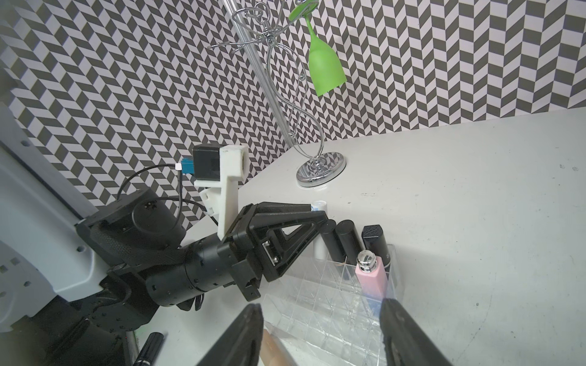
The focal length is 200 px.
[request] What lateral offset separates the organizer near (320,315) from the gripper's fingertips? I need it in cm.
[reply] 1.2 cm right
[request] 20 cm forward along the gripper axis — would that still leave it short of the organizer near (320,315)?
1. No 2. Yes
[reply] 1. No
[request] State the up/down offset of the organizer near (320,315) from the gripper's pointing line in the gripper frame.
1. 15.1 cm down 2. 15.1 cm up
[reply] 1. 15.1 cm down
